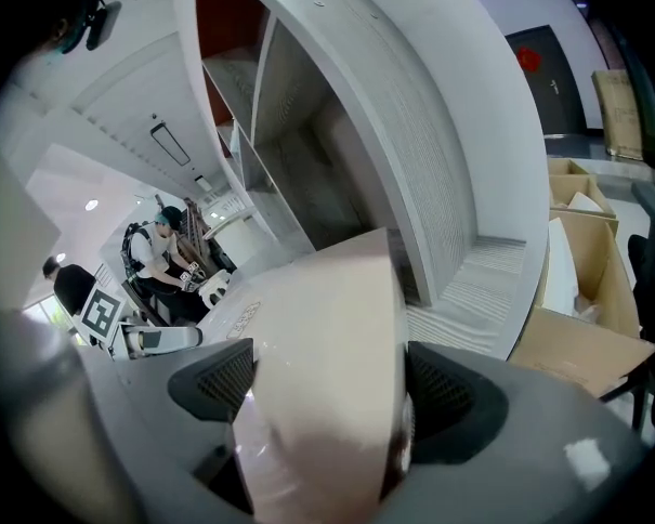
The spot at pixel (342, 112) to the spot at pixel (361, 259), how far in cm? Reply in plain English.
The distance separating the spot at pixel (342, 112) and the spot at pixel (361, 259) is roughly 25.8 centimetres.
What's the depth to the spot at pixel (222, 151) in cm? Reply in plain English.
The distance from the camera to the spot at pixel (222, 151) is 60.8 centimetres.
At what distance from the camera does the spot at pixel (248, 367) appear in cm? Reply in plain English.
The spot at pixel (248, 367) lies at roughly 7.6 centimetres from the camera.
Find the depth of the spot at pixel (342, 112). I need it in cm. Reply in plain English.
The spot at pixel (342, 112) sits 21.2 centimetres from the camera.
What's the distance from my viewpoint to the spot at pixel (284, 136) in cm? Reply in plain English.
Looking through the camera, the spot at pixel (284, 136) is about 27.0 centimetres away.
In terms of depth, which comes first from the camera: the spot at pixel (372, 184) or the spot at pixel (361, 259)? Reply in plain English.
Comparing the spot at pixel (372, 184) and the spot at pixel (361, 259), the smaller distance from the camera belongs to the spot at pixel (361, 259).
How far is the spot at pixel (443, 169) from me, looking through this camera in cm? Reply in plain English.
The spot at pixel (443, 169) appears at a camera distance of 10.9 centimetres.
